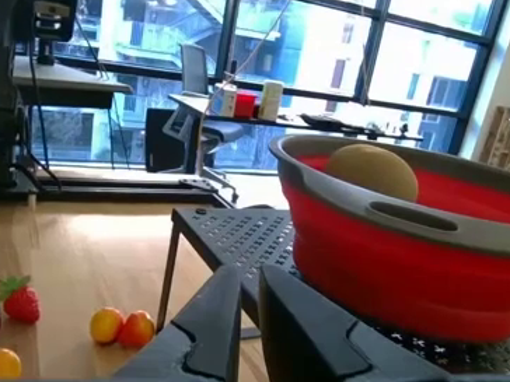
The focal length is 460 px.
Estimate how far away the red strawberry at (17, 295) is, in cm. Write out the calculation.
Actual size: about 4.3 cm
Endpoints: (16, 277), (20, 321)
Size in pixels = sqrt((20 - 16)^2 + (321 - 277)^2) = 44 px
Distance = focal length * actual size / size in pixels = 460 * 4.3 / 44 = 45.0 cm
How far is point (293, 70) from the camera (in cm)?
374.2
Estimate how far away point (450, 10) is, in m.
4.038
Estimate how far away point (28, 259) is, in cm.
53.8
